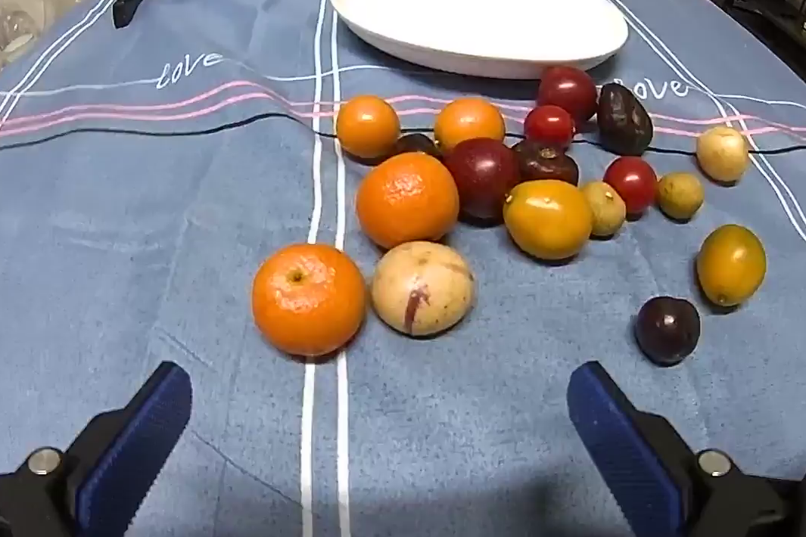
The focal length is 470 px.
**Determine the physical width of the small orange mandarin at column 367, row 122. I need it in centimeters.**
3.5 cm

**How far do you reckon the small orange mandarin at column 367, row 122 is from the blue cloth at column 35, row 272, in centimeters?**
20.5 cm

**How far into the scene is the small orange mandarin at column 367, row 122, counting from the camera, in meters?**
0.246 m

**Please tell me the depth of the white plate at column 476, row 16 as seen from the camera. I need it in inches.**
15.2 in

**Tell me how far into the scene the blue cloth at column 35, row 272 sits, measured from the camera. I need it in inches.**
8.1 in

